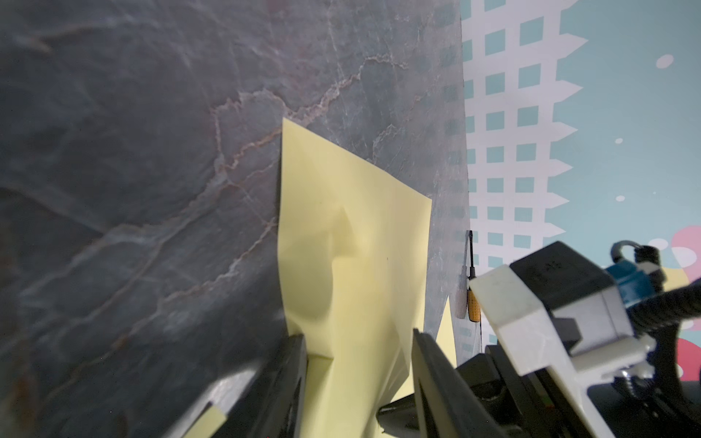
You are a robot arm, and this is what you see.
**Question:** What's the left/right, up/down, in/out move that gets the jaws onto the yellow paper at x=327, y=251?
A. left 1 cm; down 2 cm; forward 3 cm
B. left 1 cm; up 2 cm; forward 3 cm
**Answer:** B

